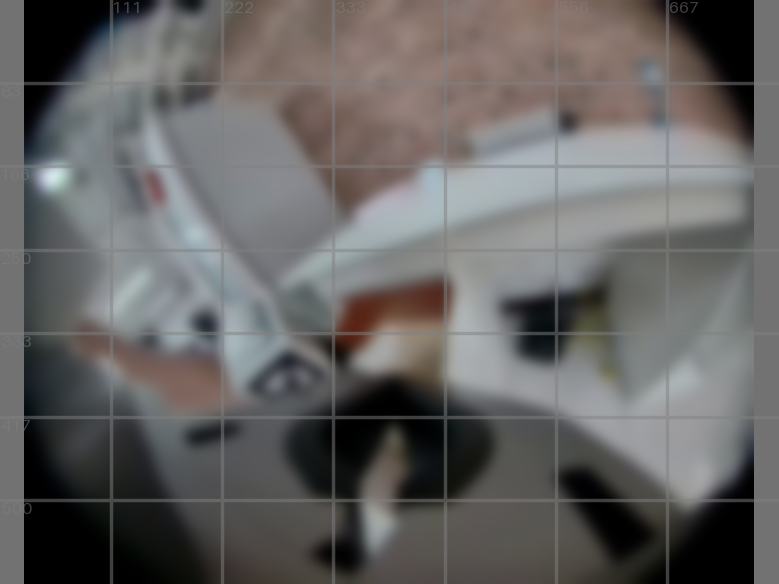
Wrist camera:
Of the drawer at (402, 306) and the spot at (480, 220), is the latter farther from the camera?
nope
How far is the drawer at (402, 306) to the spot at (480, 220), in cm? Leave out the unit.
22.6
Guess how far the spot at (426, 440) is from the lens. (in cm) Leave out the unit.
7.0
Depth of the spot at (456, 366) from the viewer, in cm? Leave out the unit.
21.4
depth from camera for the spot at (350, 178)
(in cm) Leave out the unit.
70.5
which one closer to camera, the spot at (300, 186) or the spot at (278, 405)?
spot at (278, 405)
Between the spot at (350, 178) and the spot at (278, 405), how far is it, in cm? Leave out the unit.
86.7
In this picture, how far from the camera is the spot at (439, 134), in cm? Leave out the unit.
47.2
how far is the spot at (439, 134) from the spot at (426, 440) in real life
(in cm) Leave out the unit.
75.3
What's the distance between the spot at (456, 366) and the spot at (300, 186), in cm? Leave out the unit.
78.0
